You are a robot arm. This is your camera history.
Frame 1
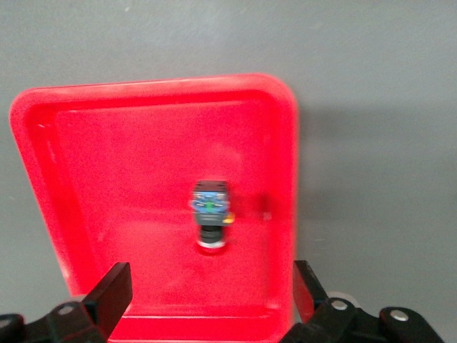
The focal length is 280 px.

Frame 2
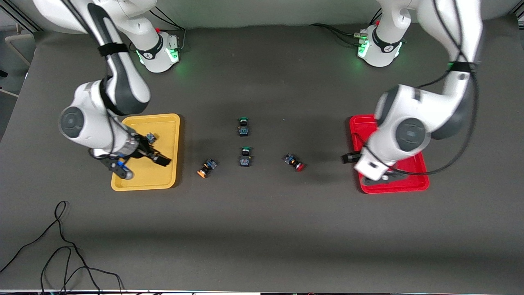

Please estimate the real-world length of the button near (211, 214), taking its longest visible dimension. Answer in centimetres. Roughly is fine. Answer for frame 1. 7 centimeters.
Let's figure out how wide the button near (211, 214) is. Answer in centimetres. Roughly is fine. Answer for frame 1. 4 centimeters.
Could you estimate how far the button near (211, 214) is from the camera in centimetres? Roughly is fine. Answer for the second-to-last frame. 28 centimeters.
